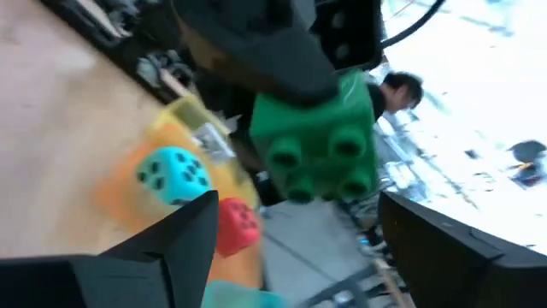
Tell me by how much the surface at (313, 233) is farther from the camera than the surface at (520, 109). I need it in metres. 1.03 metres
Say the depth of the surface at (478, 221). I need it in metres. 3.56 metres
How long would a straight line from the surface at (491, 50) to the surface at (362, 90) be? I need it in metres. 4.30 metres
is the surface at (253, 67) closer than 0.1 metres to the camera yep
